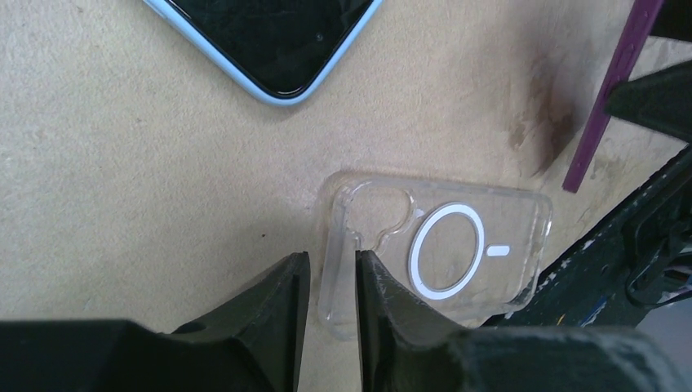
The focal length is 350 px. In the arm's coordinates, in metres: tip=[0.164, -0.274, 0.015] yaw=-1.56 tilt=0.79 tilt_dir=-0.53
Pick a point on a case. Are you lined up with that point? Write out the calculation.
Case: pixel (506, 220)
Spot straight below the gripper: (324, 252)
Gap right in the picture: about 0.121 m
Gap up in the picture: about 0.002 m
Picture right, in the arm's axes = (cos(yaw), sin(yaw)) = (cos(-1.56), sin(-1.56)) = (0.011, -1.000)
Picture up, in the arm's axes = (-sin(yaw), cos(yaw)) = (1.000, 0.011)
Move = gap right * picture right + gap up * picture up = 0.121 * (0.011, -1.000) + 0.002 * (1.000, 0.011) = (0.003, -0.121) m
Goal = tip + move = (0.164, -0.274) + (0.003, -0.121) = (0.167, -0.395) m
Length of the move = sqrt(0.003^2 + (-0.121)^2) = 0.121 m
Lined up (within 0.02 m)? 0.121 >= 0.02, so no
